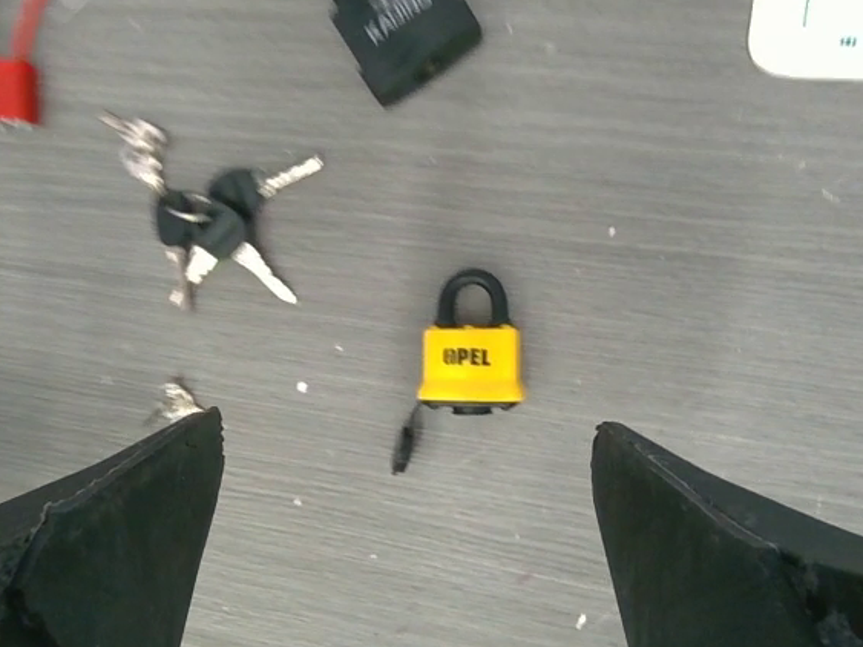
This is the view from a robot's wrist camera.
Suppose someone at the camera is told the thin key blade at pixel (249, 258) is rightward of the yellow padlock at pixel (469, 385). Were they told the truth?
(a) no
(b) yes
a
After a horizontal flip of the picture, which one should I tell a viewer is the leftmost, the yellow padlock or the thin key blade?
(a) the thin key blade
(b) the yellow padlock
b
